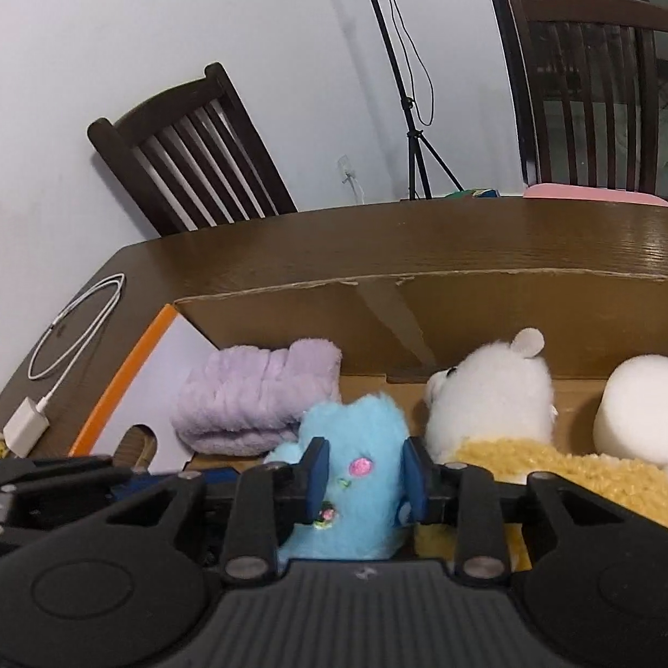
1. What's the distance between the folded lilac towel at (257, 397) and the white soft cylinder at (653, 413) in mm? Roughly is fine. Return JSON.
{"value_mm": 192}
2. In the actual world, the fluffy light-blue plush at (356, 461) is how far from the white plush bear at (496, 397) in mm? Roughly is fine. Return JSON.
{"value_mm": 60}
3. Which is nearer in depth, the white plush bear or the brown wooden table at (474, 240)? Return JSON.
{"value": "white plush bear"}
